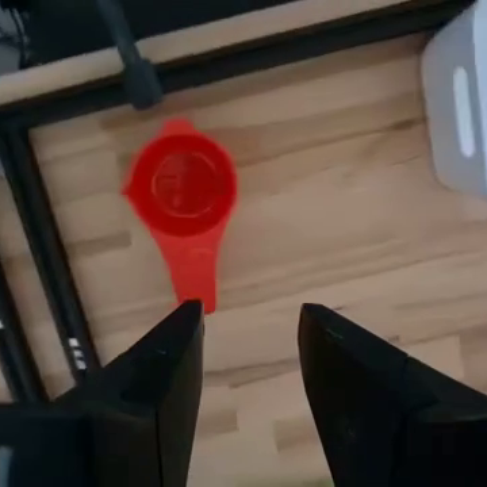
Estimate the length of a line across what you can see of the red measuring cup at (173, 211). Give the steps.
True size ≈ 6.7 cm
Opposite edges: (132, 204), (226, 221)
Size in the image = √((226 - 132)² + (221 - 204)²) = 96 px
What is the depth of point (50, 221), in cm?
34.0
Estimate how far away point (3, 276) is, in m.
0.351
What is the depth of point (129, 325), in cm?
36.9
